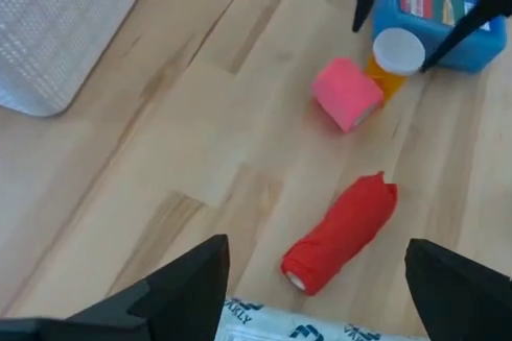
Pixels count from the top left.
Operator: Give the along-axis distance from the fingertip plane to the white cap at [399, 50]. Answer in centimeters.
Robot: 23.8
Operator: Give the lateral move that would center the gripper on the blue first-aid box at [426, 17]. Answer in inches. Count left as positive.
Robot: -5.4
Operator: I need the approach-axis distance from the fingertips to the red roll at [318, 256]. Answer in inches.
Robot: 6.1
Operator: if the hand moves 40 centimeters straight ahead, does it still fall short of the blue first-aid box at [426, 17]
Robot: no
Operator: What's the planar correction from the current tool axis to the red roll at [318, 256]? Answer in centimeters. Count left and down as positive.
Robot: -1.6, 9.4
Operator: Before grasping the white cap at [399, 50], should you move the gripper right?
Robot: yes
